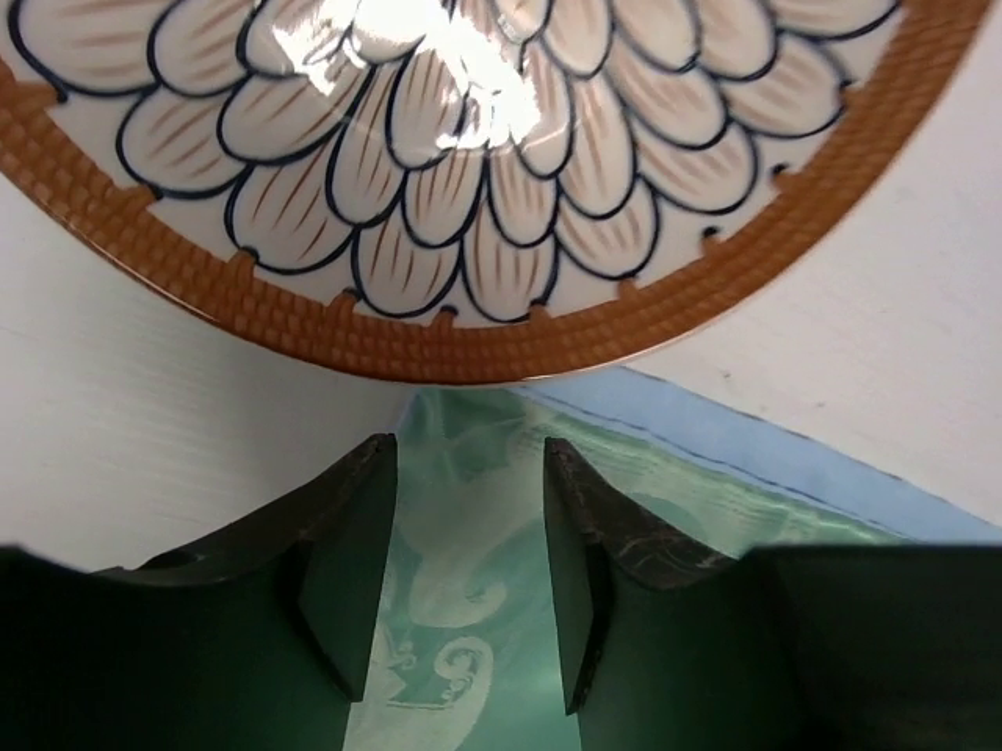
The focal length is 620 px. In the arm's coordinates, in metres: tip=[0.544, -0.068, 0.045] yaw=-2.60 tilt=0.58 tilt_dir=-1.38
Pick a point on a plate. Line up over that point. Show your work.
Plate: at (470, 172)
Where the gripper would land: (451, 413)
Gap right in the image: about 0.005 m
Gap up in the image: about 0.064 m
Image right, in the arm's axes = (cos(yaw), sin(yaw)) = (cos(-2.60), sin(-2.60)) = (-0.857, -0.516)
Image up, in the arm's axes = (-sin(yaw), cos(yaw)) = (0.516, -0.857)
Move = gap right * image right + gap up * image up = 0.005 * (-0.857, -0.516) + 0.064 * (0.516, -0.857) = (0.029, -0.057) m
Goal = tip + move = (0.544, -0.068) + (0.029, -0.057) = (0.573, -0.125) m
Length of the move = sqrt(0.029^2 + (-0.057)^2) = 0.064 m
Lined up before moving (within 0.02 m)? 0.064 >= 0.02, so no
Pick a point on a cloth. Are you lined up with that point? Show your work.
Cloth: at (470, 628)
Where the gripper would land: (451, 413)
Gap right in the image: about 0.005 m
Gap up in the image: about -0.079 m
Image right, in the arm's axes = (cos(yaw), sin(yaw)) = (cos(-2.60), sin(-2.60)) = (-0.857, -0.516)
Image up, in the arm's axes = (-sin(yaw), cos(yaw)) = (0.516, -0.857)
Move = gap right * image right + gap up * image up = 0.005 * (-0.857, -0.516) + (-0.079) * (0.516, -0.857) = (-0.045, 0.065) m
Goal = tip + move = (0.544, -0.068) + (-0.045, 0.065) = (0.499, -0.003) m
Length of the move = sqrt((-0.045)^2 + 0.065^2) = 0.079 m
Lined up (within 0.02 m)? 0.079 >= 0.02, so no
